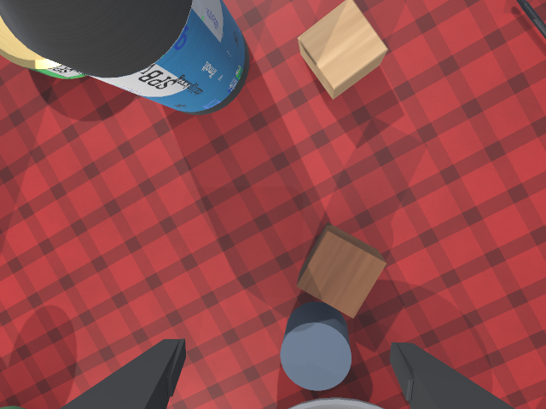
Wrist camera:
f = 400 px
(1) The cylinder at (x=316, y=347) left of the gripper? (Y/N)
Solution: N
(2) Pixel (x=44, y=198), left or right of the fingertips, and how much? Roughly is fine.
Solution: Roughly 17 cm left.
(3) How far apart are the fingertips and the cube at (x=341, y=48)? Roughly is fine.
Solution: Looks like 15 cm.
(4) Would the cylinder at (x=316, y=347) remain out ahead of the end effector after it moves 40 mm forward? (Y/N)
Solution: Y
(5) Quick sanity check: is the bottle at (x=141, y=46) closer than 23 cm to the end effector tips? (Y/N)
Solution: Y
